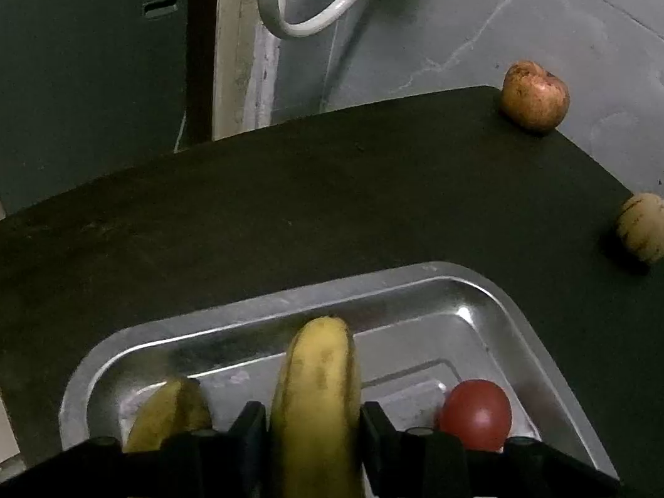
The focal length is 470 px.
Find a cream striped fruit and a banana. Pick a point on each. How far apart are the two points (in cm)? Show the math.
Cream striped fruit: pixel (648, 229), depth ≈ 25.7 cm
Banana: pixel (316, 489), depth ≈ 12.3 cm
Gap across the image ≈ 24.9 cm
Depth gap = 25.7 − 12.3 = 13.4 cm
Distance = √(gap across the image² + depth gap²) = √(24.9² + 13.4²) = 28.3 cm
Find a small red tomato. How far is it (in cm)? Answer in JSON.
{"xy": [477, 407], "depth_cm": 16.2}
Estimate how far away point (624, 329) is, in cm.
23.9
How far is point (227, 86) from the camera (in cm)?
57.7
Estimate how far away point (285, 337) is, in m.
0.19
